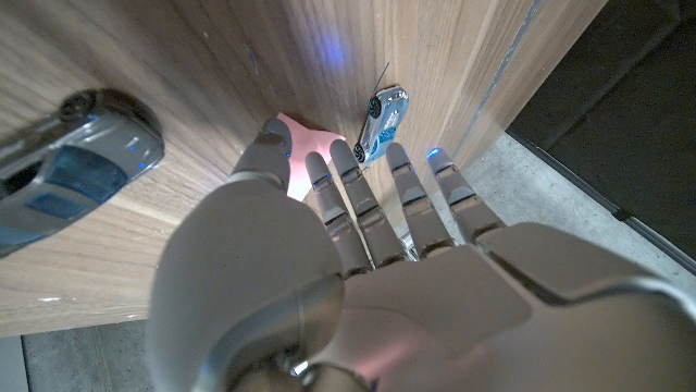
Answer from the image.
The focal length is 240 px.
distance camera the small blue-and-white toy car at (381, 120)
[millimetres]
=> about 194 mm
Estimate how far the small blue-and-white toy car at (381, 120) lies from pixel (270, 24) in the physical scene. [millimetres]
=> about 109 mm
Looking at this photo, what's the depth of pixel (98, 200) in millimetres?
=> about 95 mm
